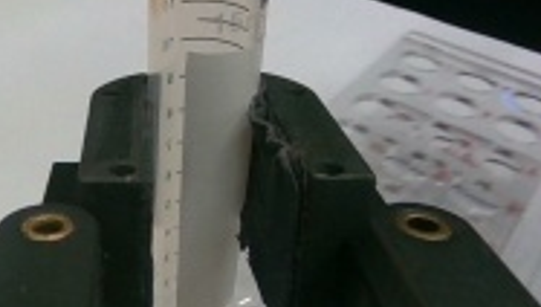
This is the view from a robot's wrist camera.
nearer item, the surface at x=1, y=62 vs the surface at x=232, y=36: The surface at x=232, y=36.
range the surface at x=232, y=36 to the surface at x=24, y=21: 38.8cm.
nearest pick (the surface at x=7, y=178, the surface at x=157, y=21): The surface at x=157, y=21.
